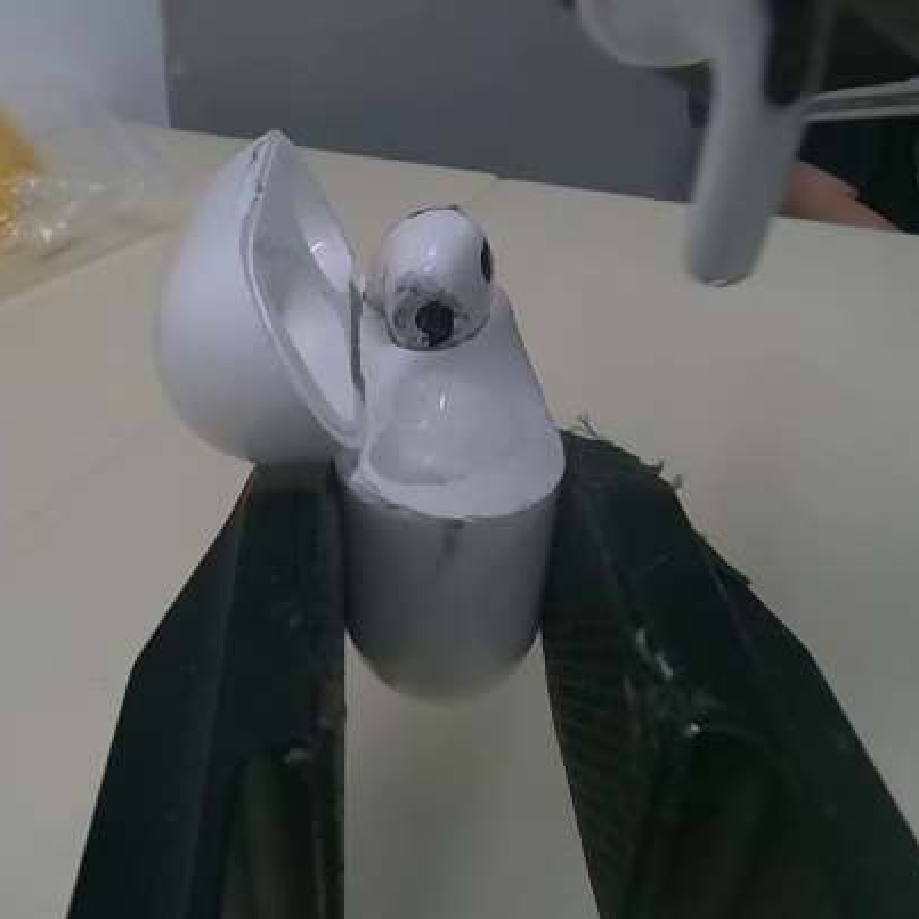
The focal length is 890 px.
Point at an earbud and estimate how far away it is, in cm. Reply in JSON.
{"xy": [432, 279], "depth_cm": 7.8}
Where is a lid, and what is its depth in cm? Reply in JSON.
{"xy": [258, 308], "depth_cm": 7.2}
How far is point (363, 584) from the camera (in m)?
0.078
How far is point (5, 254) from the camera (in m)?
0.510
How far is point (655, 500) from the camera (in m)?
0.073
